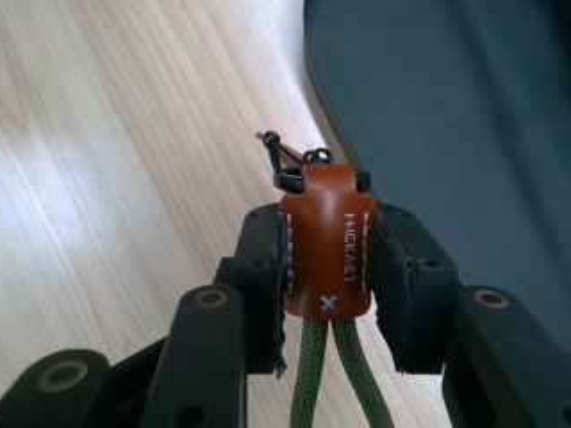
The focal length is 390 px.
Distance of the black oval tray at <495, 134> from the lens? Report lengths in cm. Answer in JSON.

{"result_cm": 22.5}

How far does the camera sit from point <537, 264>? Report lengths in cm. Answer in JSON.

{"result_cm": 22.4}

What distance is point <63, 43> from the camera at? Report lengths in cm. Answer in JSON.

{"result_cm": 23.3}

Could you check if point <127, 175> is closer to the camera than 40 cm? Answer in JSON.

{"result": true}

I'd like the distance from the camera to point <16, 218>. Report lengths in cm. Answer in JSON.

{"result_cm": 23.5}

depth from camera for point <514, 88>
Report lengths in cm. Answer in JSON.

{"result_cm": 22.5}

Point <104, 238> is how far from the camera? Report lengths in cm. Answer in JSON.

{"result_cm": 23.3}

